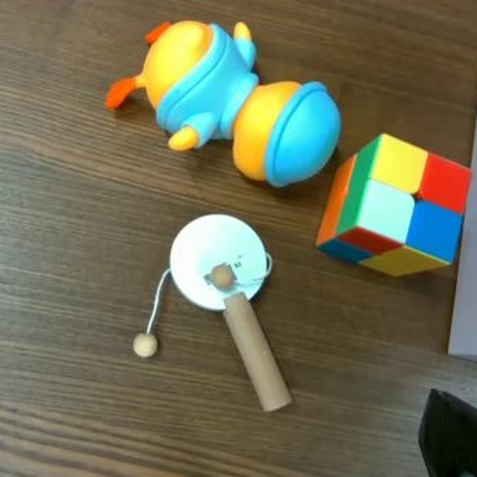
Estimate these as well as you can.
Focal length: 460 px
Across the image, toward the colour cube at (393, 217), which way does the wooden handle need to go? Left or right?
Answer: right
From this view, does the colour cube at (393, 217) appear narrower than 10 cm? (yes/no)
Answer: yes
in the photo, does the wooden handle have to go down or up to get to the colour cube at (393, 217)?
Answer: up
